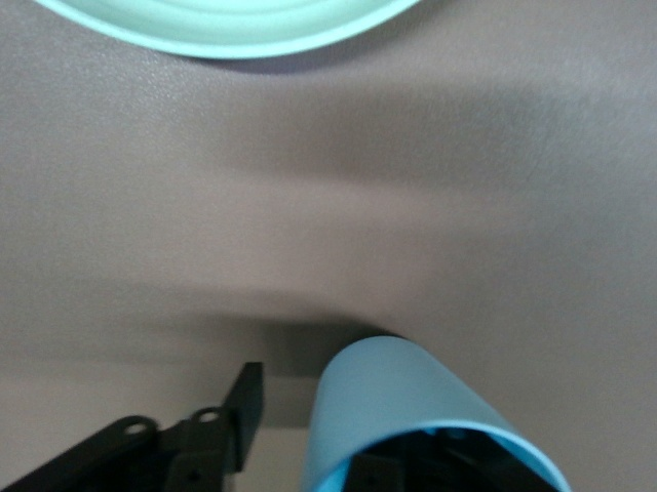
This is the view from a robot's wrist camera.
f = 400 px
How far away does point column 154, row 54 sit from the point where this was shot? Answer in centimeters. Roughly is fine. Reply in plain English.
Depth: 13 centimetres.
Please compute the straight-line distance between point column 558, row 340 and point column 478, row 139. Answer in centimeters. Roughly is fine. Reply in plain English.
approx 10 centimetres
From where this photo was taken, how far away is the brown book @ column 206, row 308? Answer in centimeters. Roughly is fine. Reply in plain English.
I can't see the brown book here.
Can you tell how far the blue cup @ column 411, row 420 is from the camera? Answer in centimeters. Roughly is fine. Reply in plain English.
11 centimetres or so.
